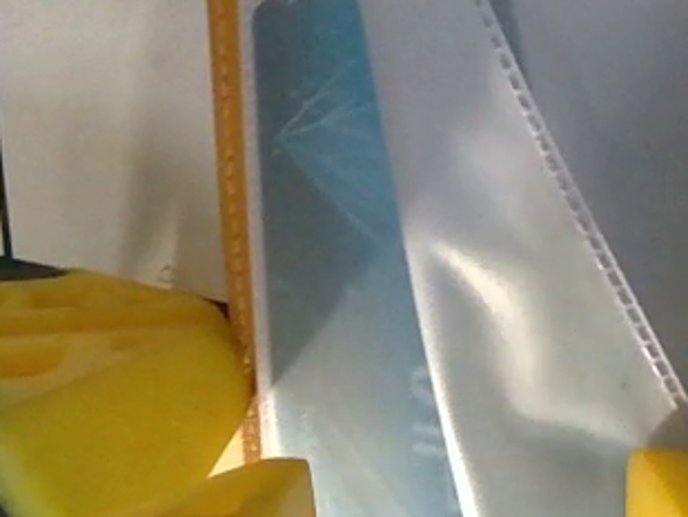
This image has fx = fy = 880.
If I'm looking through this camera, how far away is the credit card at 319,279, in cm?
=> about 12.1 centimeters
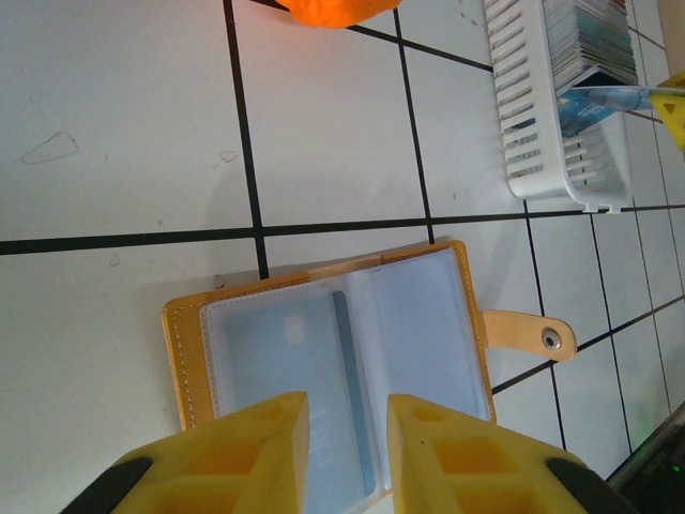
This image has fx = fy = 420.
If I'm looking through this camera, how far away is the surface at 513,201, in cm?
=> about 27.8 centimeters
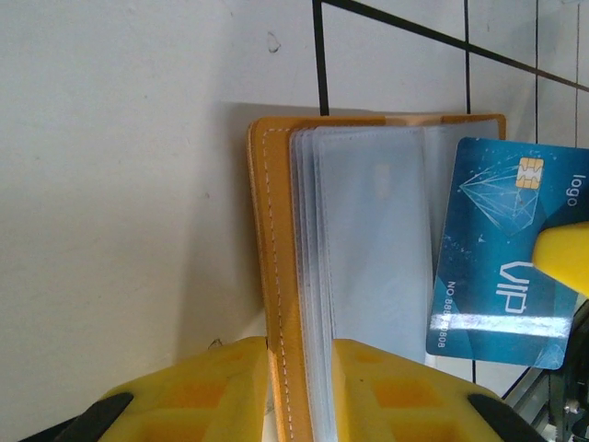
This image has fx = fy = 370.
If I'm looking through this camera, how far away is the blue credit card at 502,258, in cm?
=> about 13.8 centimeters
